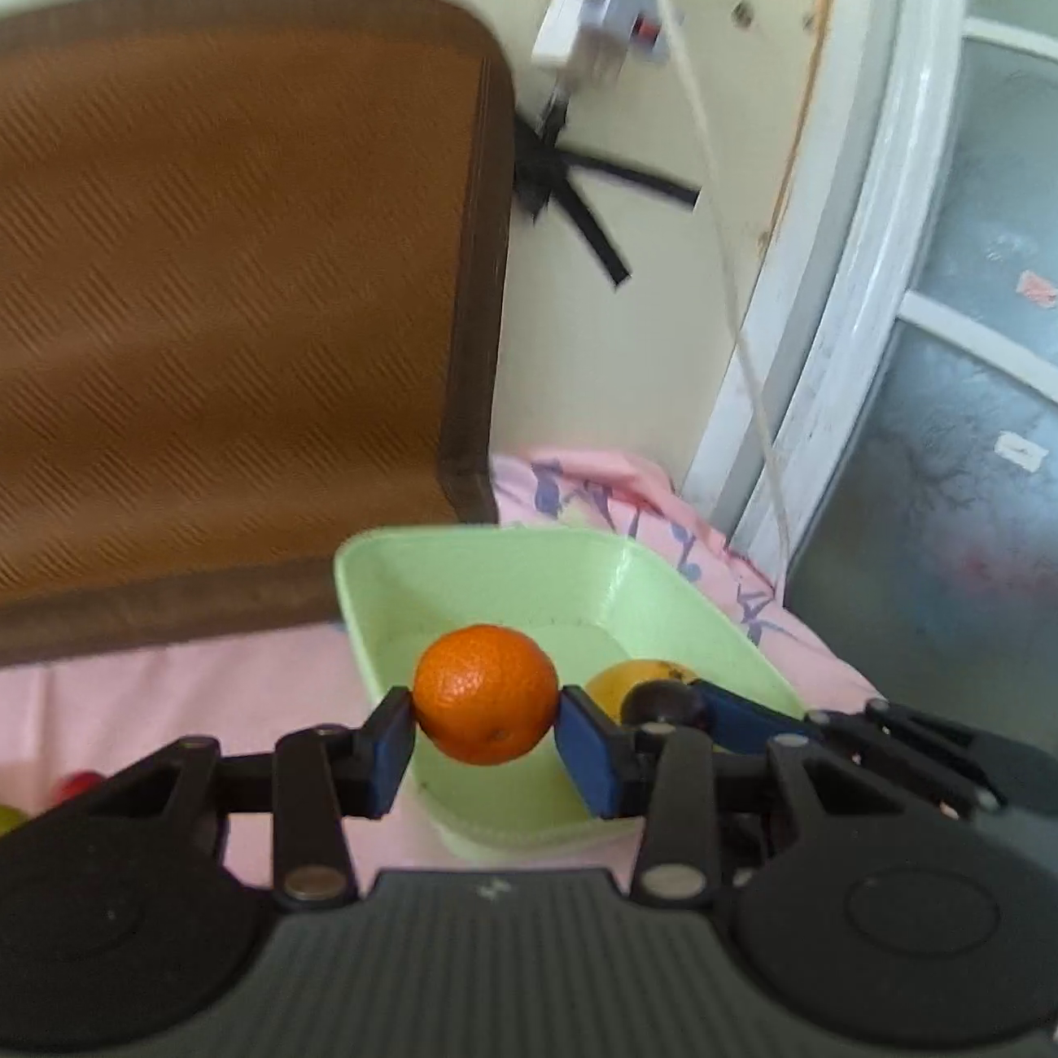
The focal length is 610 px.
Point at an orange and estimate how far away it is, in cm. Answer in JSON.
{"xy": [485, 692], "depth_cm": 13.8}
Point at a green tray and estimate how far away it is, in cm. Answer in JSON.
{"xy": [593, 596], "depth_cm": 33.9}
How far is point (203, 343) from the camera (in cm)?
27.4
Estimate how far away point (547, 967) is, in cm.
4.7
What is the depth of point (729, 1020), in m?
0.039
